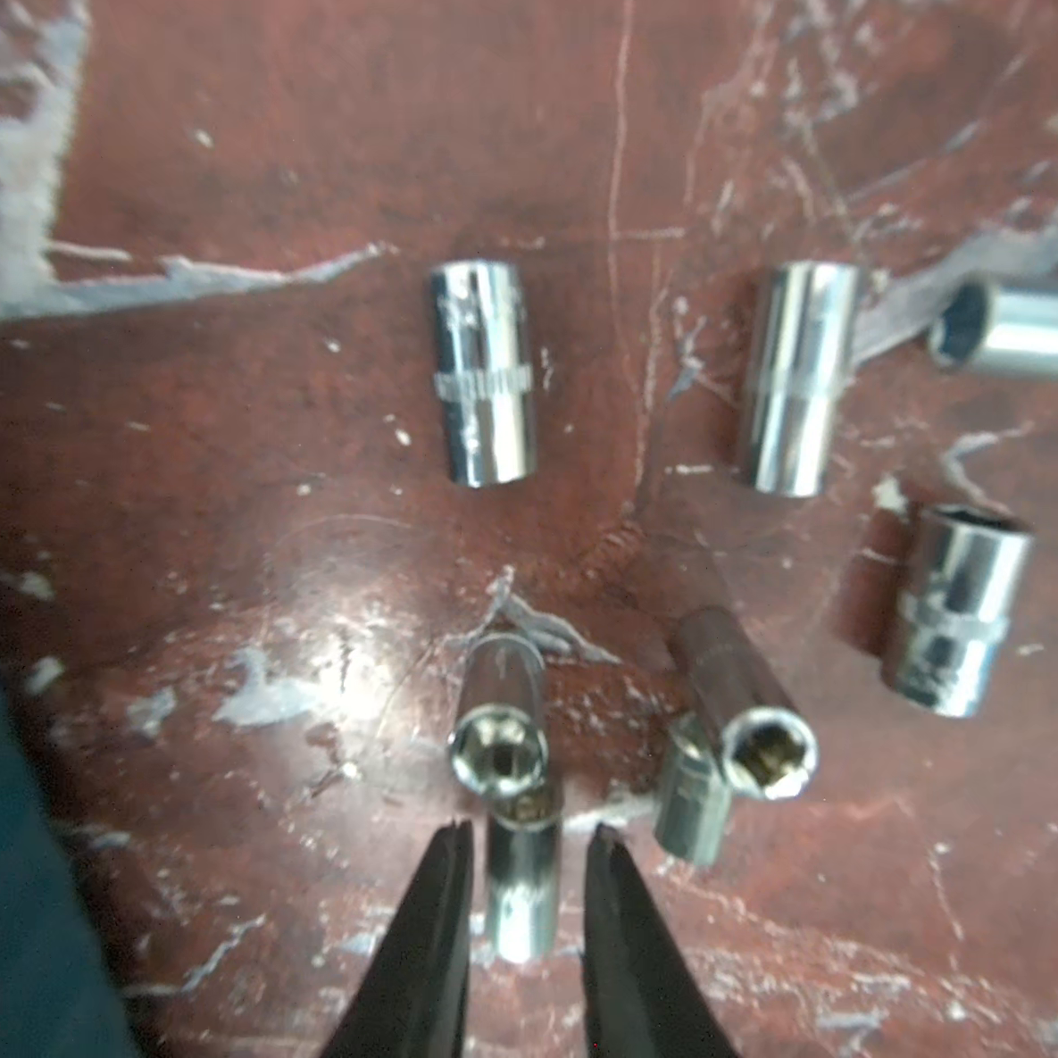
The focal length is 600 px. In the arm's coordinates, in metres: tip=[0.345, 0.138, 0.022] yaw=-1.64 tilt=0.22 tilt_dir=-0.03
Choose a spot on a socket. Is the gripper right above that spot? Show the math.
Socket: at (518, 895)
Where the gripper would land: (526, 856)
Error right in the picture: about -0.001 m
Error up in the picture: about -0.007 m
Picture right, in the arm's axes = (cos(yaw), sin(yaw)) = (cos(-1.64), sin(-1.64)) = (-0.069, -0.998)
Picture up, in the arm's axes = (-sin(yaw), cos(yaw)) = (0.998, -0.069)
Move = error right * picture right + error up * picture up = -0.001 * (-0.069, -0.998) + (-0.007) * (0.998, -0.069) = (-0.007, 0.001) m
New position = tip + move = (0.345, 0.138) + (-0.007, 0.001) = (0.338, 0.139) m
Distance to move = sqrt((-0.007)^2 + 0.001^2) = 0.007 m
Lined up (within 0.02 m)? 0.007 < 0.02, so yes
